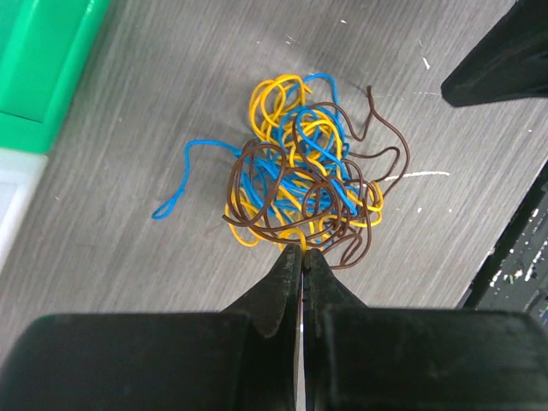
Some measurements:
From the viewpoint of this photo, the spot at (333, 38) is 0.213 meters away.
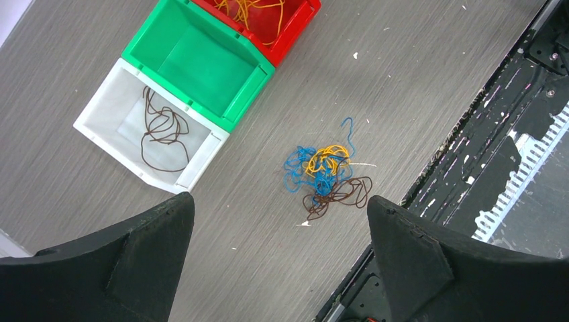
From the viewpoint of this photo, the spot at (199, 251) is 0.473 meters away.
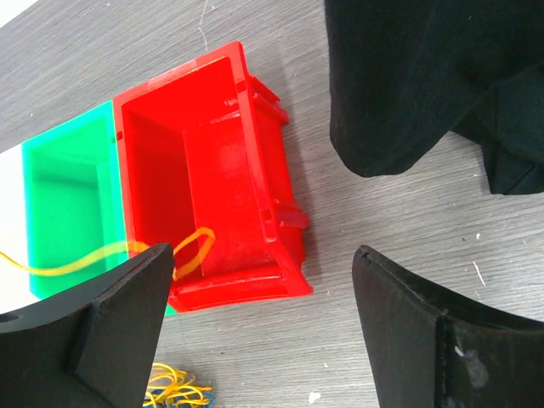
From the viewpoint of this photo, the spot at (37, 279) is 0.319 meters away.
